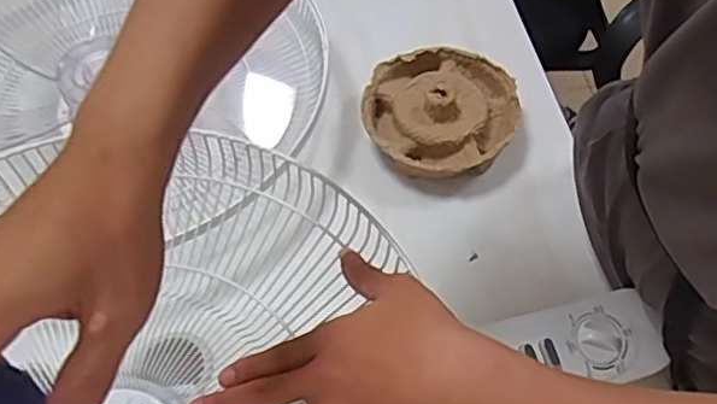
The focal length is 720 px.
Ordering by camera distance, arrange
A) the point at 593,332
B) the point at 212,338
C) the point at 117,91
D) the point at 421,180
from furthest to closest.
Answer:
the point at 421,180 > the point at 212,338 > the point at 593,332 > the point at 117,91

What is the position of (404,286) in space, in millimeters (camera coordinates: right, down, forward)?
(28, 50, 426)

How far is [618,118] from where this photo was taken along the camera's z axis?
1.884 feet

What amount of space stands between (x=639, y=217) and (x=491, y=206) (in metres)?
0.222

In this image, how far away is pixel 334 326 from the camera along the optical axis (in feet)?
1.414

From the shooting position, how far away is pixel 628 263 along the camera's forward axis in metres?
0.542

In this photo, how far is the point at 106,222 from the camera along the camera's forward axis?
0.310 m

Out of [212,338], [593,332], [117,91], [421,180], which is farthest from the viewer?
[421,180]

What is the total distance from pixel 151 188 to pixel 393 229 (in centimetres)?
40.9

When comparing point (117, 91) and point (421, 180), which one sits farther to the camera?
point (421, 180)

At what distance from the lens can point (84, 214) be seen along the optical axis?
0.309 metres

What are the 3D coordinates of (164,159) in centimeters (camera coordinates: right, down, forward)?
(-8.4, -1.8, 32.9)

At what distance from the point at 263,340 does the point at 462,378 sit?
1.130 feet

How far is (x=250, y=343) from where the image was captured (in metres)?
0.669

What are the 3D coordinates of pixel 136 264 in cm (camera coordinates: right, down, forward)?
(-9.3, 2.7, 31.8)

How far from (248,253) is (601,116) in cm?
34.4

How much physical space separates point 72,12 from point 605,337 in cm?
69.8

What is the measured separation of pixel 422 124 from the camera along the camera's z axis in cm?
74.6

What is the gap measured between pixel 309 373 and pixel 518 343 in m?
0.198

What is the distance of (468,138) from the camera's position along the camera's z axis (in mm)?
727

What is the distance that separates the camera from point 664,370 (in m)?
0.570

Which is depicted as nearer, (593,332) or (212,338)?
(593,332)
